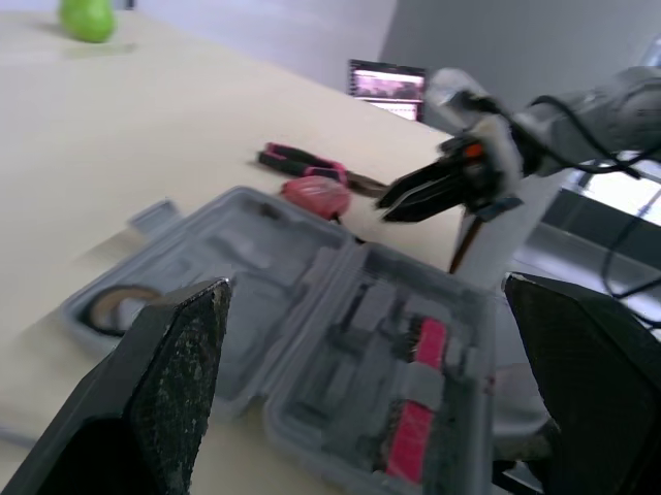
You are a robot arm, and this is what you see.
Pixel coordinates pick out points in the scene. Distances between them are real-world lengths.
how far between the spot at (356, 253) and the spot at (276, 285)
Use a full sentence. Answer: Taking depth into account, the spot at (356, 253) and the spot at (276, 285) are 0.078 meters apart.
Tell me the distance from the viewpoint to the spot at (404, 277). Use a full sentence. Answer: In this image, the depth of the spot at (404, 277) is roughly 0.332 meters.
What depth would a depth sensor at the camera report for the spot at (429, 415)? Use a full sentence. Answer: The depth of the spot at (429, 415) is 0.223 meters.
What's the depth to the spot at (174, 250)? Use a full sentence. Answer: Along the camera's viewing axis, the spot at (174, 250) is 0.276 meters out.
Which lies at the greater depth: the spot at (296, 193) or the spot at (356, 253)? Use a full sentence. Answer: Depth comparison of the spot at (296, 193) and the spot at (356, 253): the farther is the spot at (296, 193).
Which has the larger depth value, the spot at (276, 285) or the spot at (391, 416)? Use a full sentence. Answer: Depth comparison of the spot at (276, 285) and the spot at (391, 416): the farther is the spot at (276, 285).
